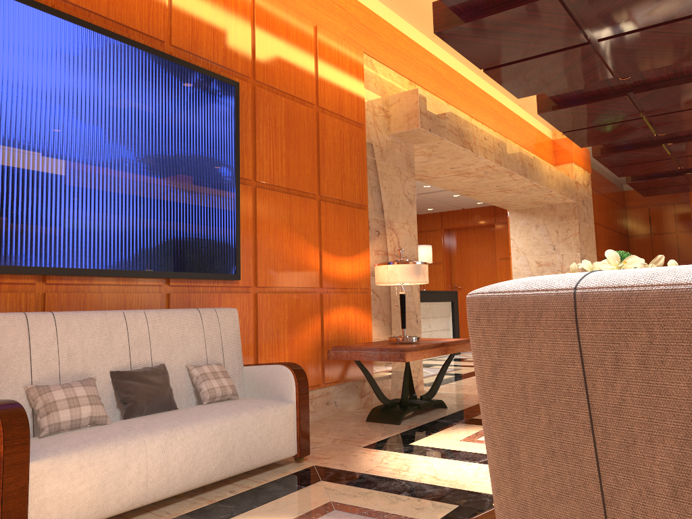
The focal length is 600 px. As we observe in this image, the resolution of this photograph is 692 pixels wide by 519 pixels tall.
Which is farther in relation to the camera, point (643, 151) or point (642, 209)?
point (642, 209)

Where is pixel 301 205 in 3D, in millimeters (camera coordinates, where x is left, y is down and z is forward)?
(367, -247, 4968)

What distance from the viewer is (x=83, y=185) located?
3.32 metres

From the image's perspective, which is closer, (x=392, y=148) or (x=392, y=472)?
(x=392, y=472)

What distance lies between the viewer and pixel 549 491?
0.82m

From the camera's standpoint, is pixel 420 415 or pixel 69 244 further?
pixel 420 415

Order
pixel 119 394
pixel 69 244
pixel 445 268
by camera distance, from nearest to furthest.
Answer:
1. pixel 119 394
2. pixel 69 244
3. pixel 445 268

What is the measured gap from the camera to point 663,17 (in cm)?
506

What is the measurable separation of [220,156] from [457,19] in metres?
2.43

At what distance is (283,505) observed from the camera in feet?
9.30

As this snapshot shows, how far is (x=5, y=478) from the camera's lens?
2.21m

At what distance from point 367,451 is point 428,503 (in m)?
1.06

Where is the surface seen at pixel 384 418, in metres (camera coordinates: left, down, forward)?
(-0.31, 1.45, 4.75)

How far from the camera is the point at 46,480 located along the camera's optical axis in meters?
2.34

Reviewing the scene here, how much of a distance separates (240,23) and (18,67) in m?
1.88

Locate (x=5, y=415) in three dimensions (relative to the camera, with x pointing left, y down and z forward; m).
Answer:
(1.29, 0.68, 2.27)

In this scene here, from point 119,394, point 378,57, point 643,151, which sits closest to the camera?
point 119,394

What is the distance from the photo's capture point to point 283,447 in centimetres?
344

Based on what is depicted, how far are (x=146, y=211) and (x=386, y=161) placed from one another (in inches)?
124

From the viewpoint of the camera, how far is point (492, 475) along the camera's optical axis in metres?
0.90

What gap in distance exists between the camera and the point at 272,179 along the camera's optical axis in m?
4.69

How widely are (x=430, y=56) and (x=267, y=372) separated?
4.98 m

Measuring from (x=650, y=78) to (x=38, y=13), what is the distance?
6.21m
